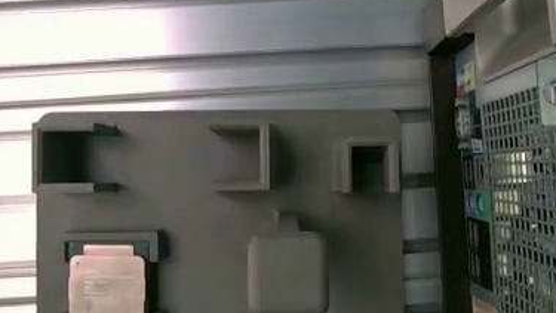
[INFO] the grey holder block at [366, 162]_width: 36 mm
[INFO] depth at the grey holder block at [366, 162]: 343 mm
